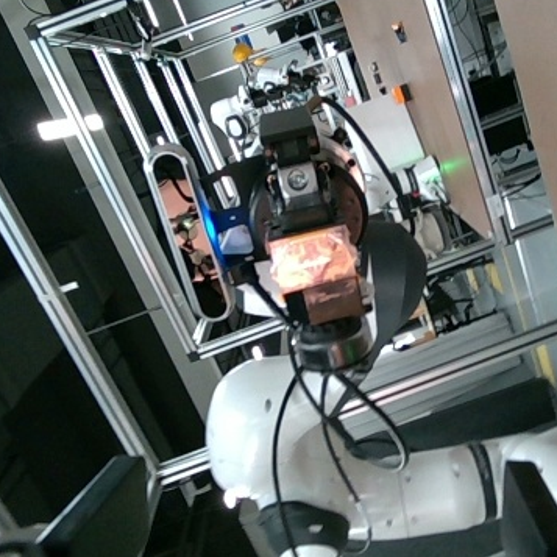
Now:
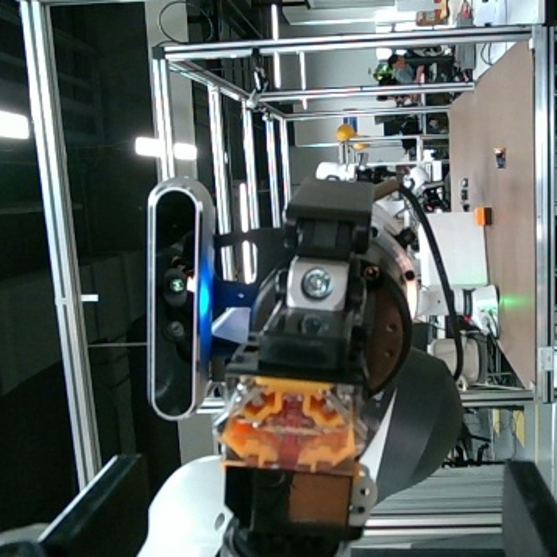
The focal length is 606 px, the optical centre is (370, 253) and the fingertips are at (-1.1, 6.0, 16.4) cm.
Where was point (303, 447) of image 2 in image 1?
[324, 269]
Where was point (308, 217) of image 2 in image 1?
[276, 141]
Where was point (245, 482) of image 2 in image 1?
[300, 300]
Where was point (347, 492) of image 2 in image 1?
[360, 291]
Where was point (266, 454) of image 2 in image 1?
[305, 280]
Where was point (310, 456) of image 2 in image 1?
[329, 273]
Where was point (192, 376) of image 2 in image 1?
[223, 286]
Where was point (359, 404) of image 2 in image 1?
[347, 238]
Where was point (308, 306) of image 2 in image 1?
[297, 194]
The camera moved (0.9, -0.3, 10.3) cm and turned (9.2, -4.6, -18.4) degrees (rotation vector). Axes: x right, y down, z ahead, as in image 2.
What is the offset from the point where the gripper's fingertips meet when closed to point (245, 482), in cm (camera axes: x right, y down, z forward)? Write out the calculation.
Same point in image 1: (300, 300)
Lens distortion: small
Without the rotation = (300, 300) rotated by (-9.2, 4.6, 18.4) degrees = (320, 380)
Parallax in y = 380 − 482 = -102 px
Pixels from centre = 380 − 253 = 127 px
Depth = (focal length × move down − pixels from centre × move ahead) ÷ parallax = (606 × (-0.3) − 127 × 10.3) ÷ (-102) = (-181.8 − 1308.1) ÷ (-102) = -1489.9 ÷ (-102) = 14.6 cm
Right of the camera = (x − centre x) × depth ÷ focal length = (245 − 370) × 14.6 ÷ 606 = -3.0 cm
Down from the camera = (y − centre y) × depth ÷ focal length = (482 − 253) × 14.6 ÷ 606 = 5.5 cm
From the fingertips = (right, down, depth) − fingertips = (-3.0, 5.5, 14.6) − (-1.1, 6.0, 16.4) = (-1.9, -0.5, -1.8) cm
Would closing now pinch that exact spot? yes
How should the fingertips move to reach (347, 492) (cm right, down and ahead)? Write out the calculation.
Same point in image 1: (360, 291)
Lens distortion: small
Without the rotation = (360, 291) rotated by (-9.2, 4.6, 18.4) degrees = (381, 392)
Parallax in y = 392 − 492 = -100 px
Pixels from centre = 392 − 253 = 139 px
Depth = (focal length × move down − pixels from centre × move ahead) ÷ parallax = (606 × (-0.3) − 139 × 10.3) ÷ (-100) = (-181.8 − 1431.7) ÷ (-100) = -1613.5 ÷ (-100) = 16.1 cm
Right of the camera = (x − centre x) × depth ÷ focal length = (347 − 370) × 16.1 ÷ 606 = -0.6 cm
Down from the camera = (y − centre y) × depth ÷ focal length = (492 − 253) × 16.1 ÷ 606 = 6.3 cm
From the fingertips = (right, down, depth) − fingertips = (-0.6, 6.3, 16.1) − (-1.1, 6.0, 16.4) = (0.5, 0.3, -0.3) cm
Would closing now pinch that exact spot? yes
